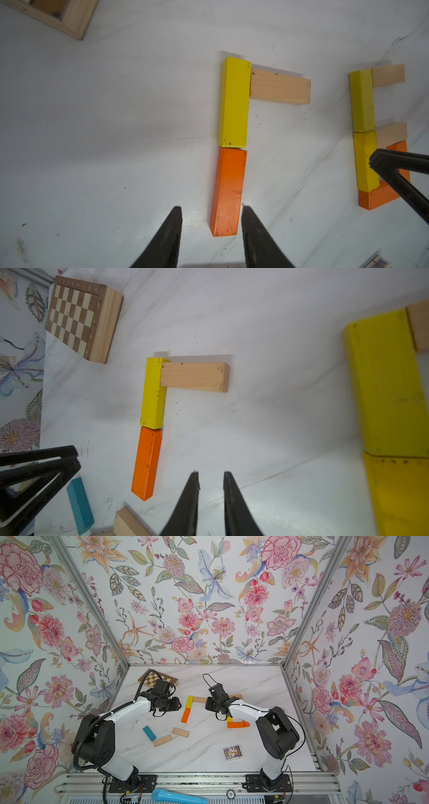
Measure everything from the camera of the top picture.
**Question:** Does the beige plank at (279, 87) have a width larger than 7.5 centimeters? Write 1 for yes and 0 for no.
**Answer:** 0

**Question:** Using depth, how far is the beige plank at (279, 87) from the orange plank at (229, 192)? Answer in centimeters. Reply in plain English.
**Answer:** Around 12.7 centimeters.

